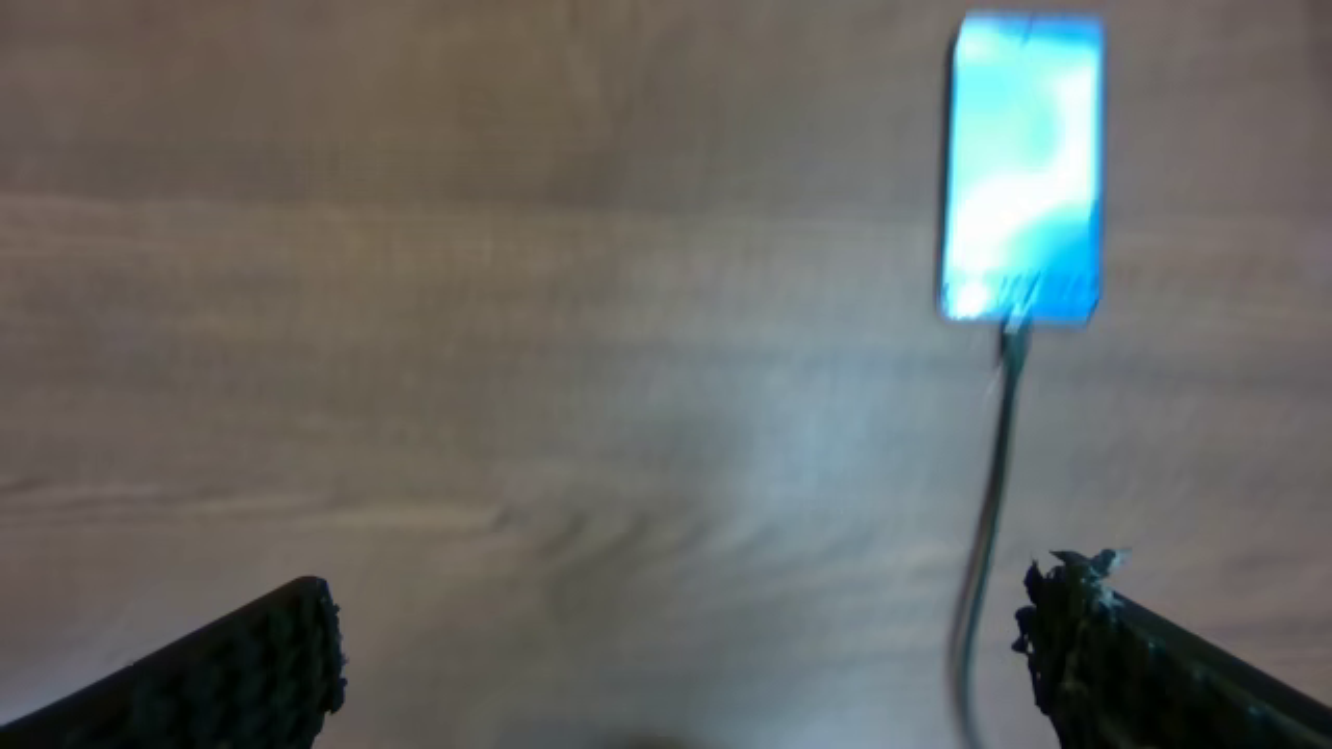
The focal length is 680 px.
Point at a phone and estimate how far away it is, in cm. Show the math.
Position in the image: (1020, 269)
Edge pixels: (948, 164), (1100, 170)
Size in the image = √((1100 − 948)² + (170 − 164)²) = 152 px
Actual size ≈ 7.6 cm
Depth = focal length × actual size / size in the image = 680 × 7.6 / 152 = 34.0 cm
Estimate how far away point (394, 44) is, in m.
0.397
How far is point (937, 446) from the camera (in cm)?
33.5
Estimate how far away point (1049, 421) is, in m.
0.333
